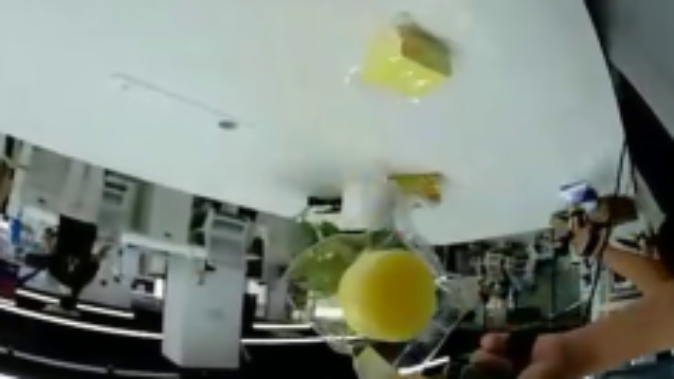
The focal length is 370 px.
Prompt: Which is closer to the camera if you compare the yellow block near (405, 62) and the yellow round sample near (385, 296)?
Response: the yellow round sample

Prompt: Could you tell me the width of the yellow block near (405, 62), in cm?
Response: 10 centimeters

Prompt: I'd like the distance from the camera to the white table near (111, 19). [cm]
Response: 39 centimeters

